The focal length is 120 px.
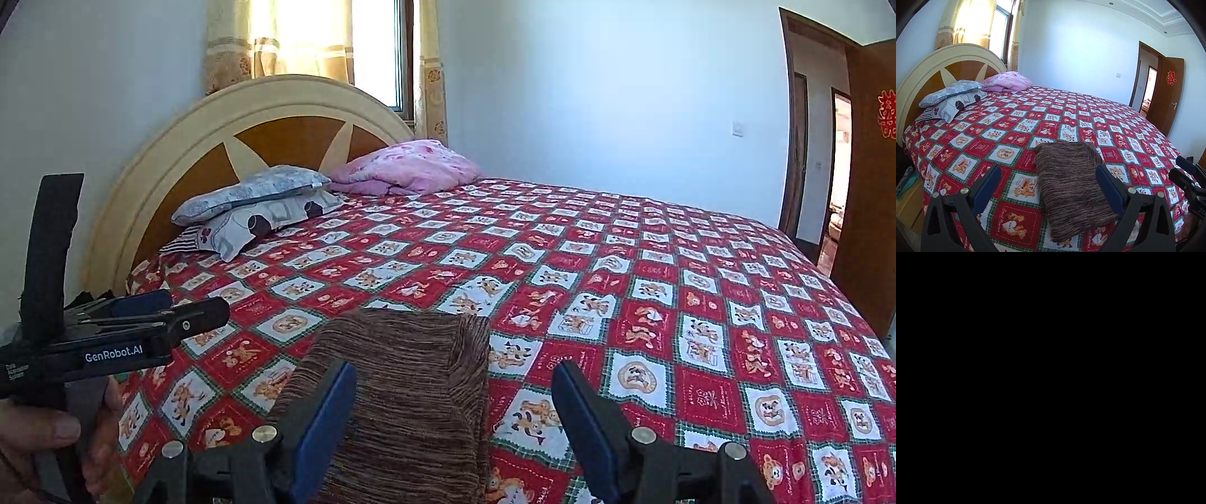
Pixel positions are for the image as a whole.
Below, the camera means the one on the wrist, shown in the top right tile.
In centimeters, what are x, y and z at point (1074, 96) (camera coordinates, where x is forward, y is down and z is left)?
(125.2, -40.2, -29.6)

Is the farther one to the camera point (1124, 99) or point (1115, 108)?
point (1124, 99)

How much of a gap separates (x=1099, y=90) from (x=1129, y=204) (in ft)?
8.325

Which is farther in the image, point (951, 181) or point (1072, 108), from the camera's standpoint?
point (1072, 108)

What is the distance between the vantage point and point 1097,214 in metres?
0.191

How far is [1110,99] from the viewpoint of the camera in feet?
7.266

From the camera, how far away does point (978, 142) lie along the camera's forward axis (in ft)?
1.194

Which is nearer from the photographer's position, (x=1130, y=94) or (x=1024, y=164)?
(x=1024, y=164)

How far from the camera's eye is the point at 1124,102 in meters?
2.179

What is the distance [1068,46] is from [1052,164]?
2427 millimetres

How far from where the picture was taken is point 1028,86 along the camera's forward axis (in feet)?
4.380

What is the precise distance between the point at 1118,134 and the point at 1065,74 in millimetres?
1993

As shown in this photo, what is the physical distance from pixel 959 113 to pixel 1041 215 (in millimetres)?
690

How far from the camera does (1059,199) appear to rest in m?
0.195

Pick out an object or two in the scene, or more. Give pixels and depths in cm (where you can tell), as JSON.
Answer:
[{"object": "pink blanket", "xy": [1008, 81], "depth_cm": 110.0}, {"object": "brown door", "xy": [1167, 96]}, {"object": "brown striped knit garment", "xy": [1070, 184], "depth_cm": 23.6}, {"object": "red patterned bedspread", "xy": [1012, 135], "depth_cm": 43.2}]

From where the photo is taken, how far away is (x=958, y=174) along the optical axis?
0.762ft

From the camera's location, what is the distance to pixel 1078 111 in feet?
2.631

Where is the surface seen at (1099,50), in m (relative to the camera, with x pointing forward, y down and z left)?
(1.802, -1.647, -1.044)
